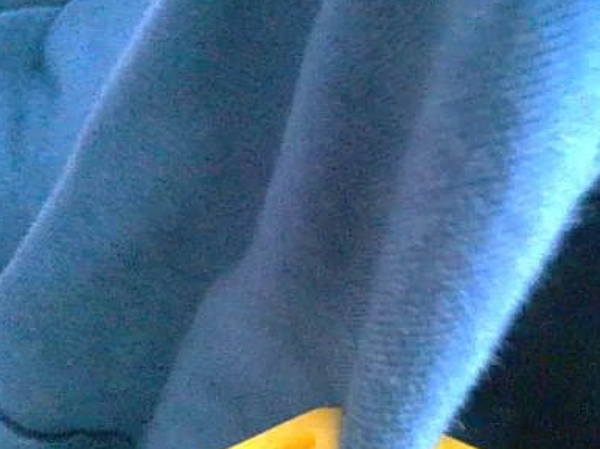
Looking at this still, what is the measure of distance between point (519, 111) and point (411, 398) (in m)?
0.030

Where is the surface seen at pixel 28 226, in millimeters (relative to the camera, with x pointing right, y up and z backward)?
(-124, -1, -288)

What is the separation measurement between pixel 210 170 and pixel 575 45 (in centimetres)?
6.8

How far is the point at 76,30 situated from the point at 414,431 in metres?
0.348

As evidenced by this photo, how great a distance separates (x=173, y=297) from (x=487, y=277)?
7.9 cm

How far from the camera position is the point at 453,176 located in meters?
0.057

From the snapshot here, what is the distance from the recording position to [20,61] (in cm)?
33.5

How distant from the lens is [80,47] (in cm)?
34.7

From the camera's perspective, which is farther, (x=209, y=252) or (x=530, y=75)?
(x=209, y=252)

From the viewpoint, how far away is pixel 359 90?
0.076m

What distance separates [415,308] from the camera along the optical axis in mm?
60

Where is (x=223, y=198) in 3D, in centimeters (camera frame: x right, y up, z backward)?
(-1.3, 0.5, -10.9)

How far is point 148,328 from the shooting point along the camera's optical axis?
0.420 feet

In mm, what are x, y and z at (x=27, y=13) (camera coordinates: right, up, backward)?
(-153, 119, -350)

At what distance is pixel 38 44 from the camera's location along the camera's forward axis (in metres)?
0.346

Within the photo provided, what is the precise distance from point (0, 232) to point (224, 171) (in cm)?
21.5

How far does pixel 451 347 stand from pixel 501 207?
0.015m

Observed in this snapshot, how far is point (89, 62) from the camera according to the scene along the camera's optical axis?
13.52 inches

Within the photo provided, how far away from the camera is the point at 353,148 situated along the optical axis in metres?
0.081

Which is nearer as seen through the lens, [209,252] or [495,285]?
[495,285]
